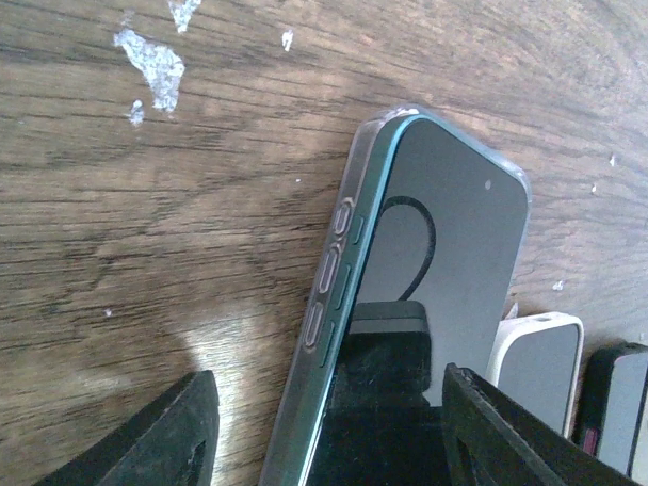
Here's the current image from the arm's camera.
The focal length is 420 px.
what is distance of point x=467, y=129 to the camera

0.143m

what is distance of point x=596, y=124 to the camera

0.199m

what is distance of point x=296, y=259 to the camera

0.110m

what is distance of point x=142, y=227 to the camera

0.087m

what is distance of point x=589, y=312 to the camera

0.227m

